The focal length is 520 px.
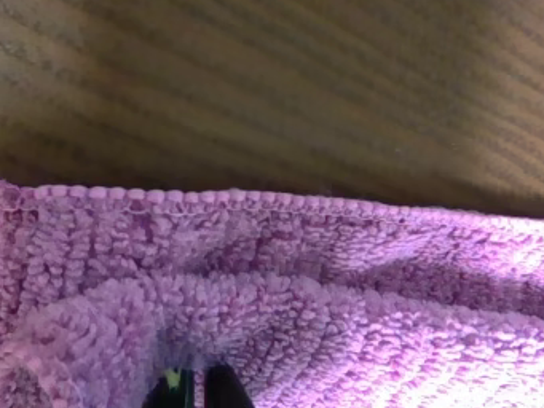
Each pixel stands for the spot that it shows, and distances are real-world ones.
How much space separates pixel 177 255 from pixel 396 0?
2.21 inches

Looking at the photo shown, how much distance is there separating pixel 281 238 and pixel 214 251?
1.3cm

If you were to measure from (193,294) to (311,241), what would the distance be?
24mm

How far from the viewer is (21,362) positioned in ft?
0.217

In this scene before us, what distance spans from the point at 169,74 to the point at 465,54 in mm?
57

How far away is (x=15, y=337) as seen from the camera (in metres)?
0.069

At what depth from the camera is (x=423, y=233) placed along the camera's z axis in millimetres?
106

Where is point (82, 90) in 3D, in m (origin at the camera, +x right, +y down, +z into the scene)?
(-0.027, -0.016, 0.071)

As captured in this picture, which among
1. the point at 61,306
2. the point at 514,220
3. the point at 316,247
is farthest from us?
the point at 514,220

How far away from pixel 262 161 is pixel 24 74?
0.133 ft

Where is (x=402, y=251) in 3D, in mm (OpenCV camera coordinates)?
(25, 9, 106)

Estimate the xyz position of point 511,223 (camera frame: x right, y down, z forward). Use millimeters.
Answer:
(50, 4, 117)

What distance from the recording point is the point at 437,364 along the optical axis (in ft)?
0.363

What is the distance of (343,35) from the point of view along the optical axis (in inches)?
3.48

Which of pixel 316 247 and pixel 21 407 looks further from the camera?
pixel 316 247

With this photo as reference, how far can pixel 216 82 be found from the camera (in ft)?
0.265

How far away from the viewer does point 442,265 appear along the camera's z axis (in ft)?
0.369

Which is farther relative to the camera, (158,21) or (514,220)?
(514,220)

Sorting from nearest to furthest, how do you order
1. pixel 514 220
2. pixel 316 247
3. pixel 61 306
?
pixel 61 306 < pixel 316 247 < pixel 514 220

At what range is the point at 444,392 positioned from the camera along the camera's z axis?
0.117m

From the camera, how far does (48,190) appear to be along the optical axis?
7.0cm

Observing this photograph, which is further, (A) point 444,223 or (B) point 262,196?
(A) point 444,223
